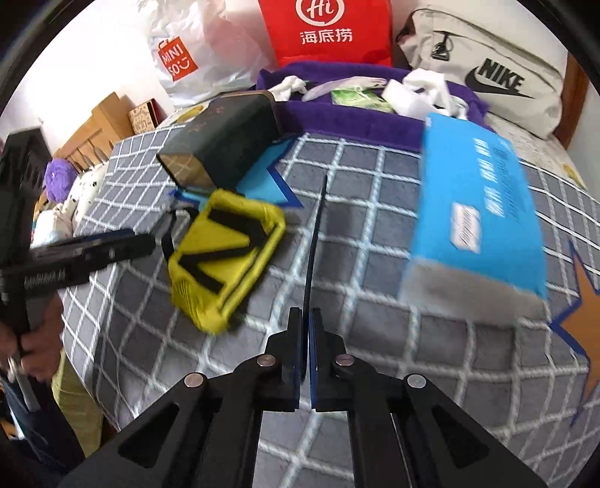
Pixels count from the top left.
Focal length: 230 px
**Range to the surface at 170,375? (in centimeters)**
about 13.7 cm

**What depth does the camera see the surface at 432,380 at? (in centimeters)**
about 11.0 cm

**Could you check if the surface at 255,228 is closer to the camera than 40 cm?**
yes

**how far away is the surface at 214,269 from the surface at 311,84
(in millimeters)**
about 358 mm

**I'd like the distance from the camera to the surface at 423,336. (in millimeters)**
about 124 mm

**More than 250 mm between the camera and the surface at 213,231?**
no

